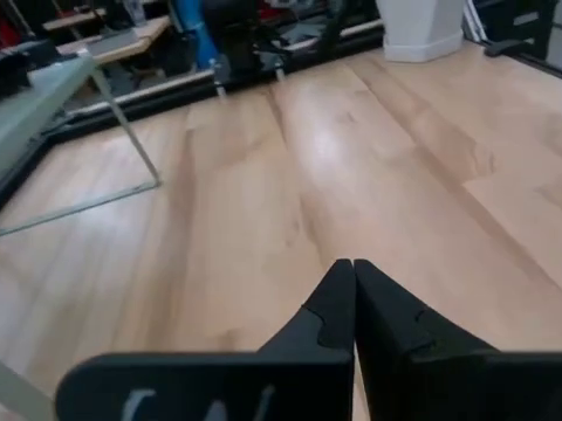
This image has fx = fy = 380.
the surface at <90, 153> to the surface at <429, 302> depth separation ... 39.2 centimetres.
the surface at <452, 121> to the surface at <449, 186> depth separation ... 8.4 centimetres.
the surface at <452, 28> to the surface at <128, 221> depth separation ... 10.6 centimetres.
range to the surface at <323, 144> ... 44.3 centimetres.
